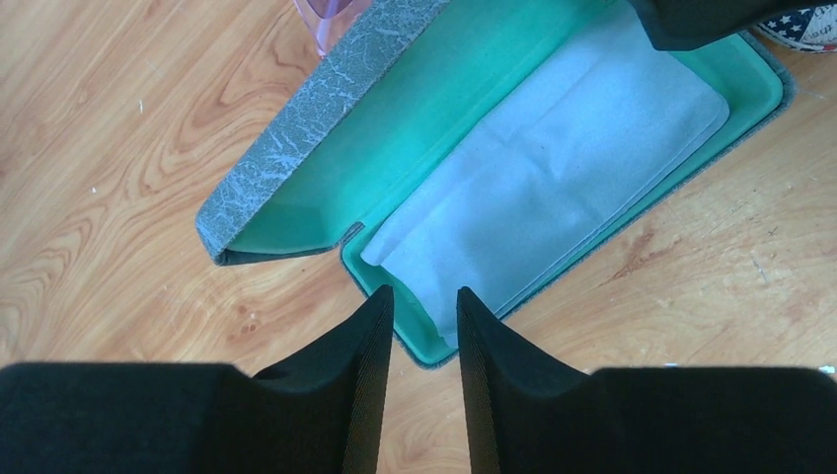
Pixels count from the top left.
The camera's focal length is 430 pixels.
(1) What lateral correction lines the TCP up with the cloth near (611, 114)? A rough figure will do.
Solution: 7 cm to the right
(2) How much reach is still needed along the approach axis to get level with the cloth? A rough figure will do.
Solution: 5 cm
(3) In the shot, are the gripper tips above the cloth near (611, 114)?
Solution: no
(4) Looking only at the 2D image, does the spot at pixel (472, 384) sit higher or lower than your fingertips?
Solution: lower
